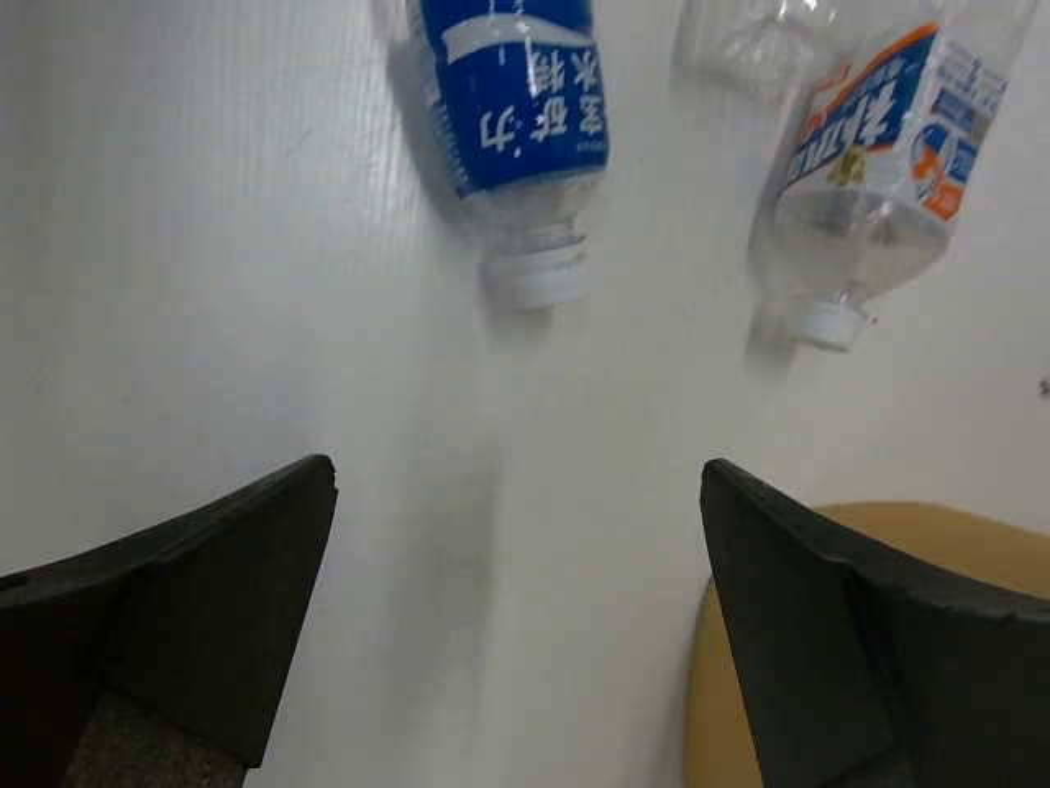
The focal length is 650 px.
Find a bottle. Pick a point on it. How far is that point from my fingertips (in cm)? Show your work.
Where the fingertips would meet: pixel (514, 472), depth ≈ 14.9 cm
Bottle: pixel (512, 66), depth ≈ 20.0 cm
Ahead = object depth − fingertip depth = 20.0 − 14.9 = 5.1 cm
Right of the fingertips ≈ -0.3 cm
Down from the fingertips ≈ -12.0 cm
Total distance = √(ahead² + right² + down²) = √(5.1² + (-0.3)² + (-12.0)²) = 13.0 cm
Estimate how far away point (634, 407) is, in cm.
30.3
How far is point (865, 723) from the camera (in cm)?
7.4
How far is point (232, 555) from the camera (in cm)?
10.1
